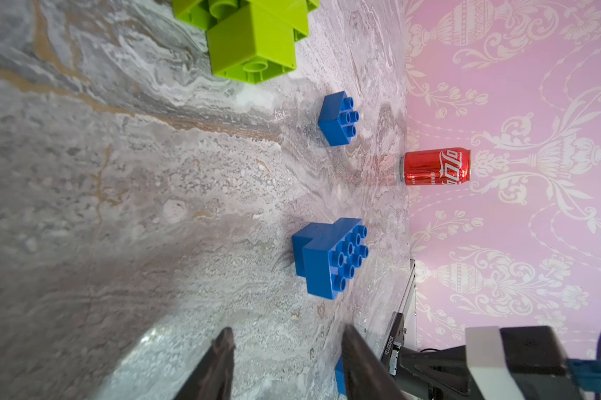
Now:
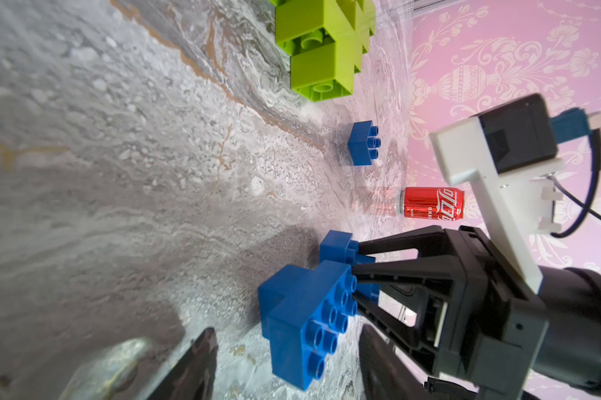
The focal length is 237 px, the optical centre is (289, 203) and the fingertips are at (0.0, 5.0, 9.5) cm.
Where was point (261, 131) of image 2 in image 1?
[169, 140]
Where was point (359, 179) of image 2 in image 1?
[339, 160]
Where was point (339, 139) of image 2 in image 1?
[303, 121]
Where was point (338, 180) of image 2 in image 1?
[308, 169]
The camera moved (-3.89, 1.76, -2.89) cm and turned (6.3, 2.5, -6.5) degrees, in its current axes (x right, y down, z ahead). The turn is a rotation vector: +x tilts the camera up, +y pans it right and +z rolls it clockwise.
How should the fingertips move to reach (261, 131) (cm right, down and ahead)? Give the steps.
In image 1: (169, 140)
Lens distortion: small
With the camera's turn undone = (169, 140) rotated by (-6.3, -2.5, 6.5) degrees = (166, 153)
Disparity in x = 166 − 261 = -95 px
Pixels from centre = 166 − 289 = -123 px
Depth = (focal length × move right − pixels from centre × move ahead) ÷ disparity = (237 × (-3.89) − (-123) × (-2.89)) ÷ (-95) = (-921.93 − 355.47) ÷ (-95) = -1277.4 ÷ (-95) = 13.4 cm
Right of the camera ≈ -1.6 cm
Down from the camera ≈ -3.8 cm
Offset = (right, down, depth) − fingertips = (-1.6, -3.8, 13.4) − (0.0, 5.0, 9.5) = (-1.6, -8.8, 3.9) cm
Between the fingers? no
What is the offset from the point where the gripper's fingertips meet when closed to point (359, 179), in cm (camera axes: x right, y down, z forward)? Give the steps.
In image 1: (339, 160)
Lens distortion: small
With the camera's turn undone = (339, 160) rotated by (-6.3, -2.5, 6.5) degrees = (331, 192)
Disparity in x = 331 − 359 = -28 px
Pixels from centre = 331 − 289 = 42 px
Depth = (focal length × move right − pixels from centre × move ahead) ÷ disparity = (237 × (-3.89) − 42 × (-2.89)) ÷ (-28) = (-921.93 − (-121.38)) ÷ (-28) = -800.55 ÷ (-28) = 28.6 cm
Right of the camera ≈ 8.4 cm
Down from the camera ≈ -2.6 cm
Offset = (right, down, depth) − fingertips = (8.4, -2.6, 28.6) − (0.0, 5.0, 9.5) = (8.4, -7.6, 19.1) cm
Between the fingers? no
